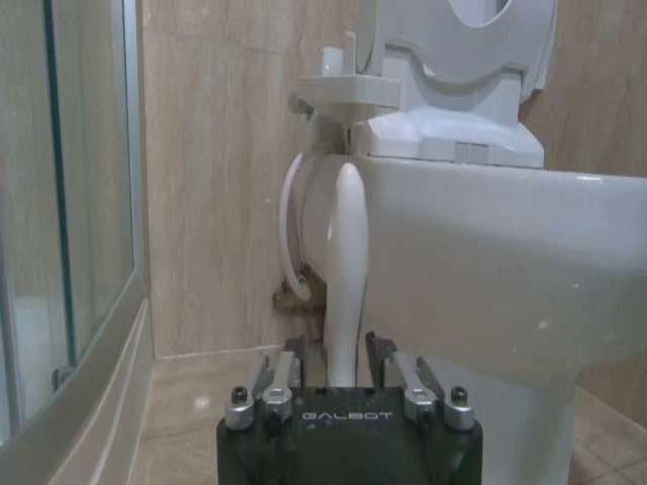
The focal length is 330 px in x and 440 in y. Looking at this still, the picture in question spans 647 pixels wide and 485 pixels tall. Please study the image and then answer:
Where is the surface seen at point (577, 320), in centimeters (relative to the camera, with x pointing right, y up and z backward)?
(25.2, -5.8, -32.3)

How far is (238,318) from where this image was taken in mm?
892

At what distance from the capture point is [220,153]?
2.660 ft

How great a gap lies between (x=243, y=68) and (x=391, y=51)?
15.63 inches

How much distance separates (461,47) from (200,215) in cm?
64.1

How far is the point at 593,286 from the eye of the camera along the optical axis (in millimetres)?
305

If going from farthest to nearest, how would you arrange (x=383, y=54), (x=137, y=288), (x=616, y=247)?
1. (x=137, y=288)
2. (x=383, y=54)
3. (x=616, y=247)

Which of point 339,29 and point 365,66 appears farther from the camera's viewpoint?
point 339,29

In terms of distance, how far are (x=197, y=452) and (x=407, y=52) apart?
2.122ft

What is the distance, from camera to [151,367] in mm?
756

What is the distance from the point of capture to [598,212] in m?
0.299

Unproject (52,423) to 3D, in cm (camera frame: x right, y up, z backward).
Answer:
(-29.8, -14.8, -35.4)

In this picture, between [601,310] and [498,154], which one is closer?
[601,310]

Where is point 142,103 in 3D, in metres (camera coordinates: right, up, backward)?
(-0.409, 0.234, -0.725)

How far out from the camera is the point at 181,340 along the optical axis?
2.767ft

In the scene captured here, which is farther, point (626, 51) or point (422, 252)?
point (626, 51)

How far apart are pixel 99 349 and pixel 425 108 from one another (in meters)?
0.629

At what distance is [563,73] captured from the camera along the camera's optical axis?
927 mm

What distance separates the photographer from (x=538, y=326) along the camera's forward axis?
348 mm

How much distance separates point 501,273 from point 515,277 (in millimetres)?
13

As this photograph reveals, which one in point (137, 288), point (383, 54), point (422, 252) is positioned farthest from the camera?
point (137, 288)

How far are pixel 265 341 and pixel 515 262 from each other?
0.721 m

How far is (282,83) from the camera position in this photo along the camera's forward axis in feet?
2.750
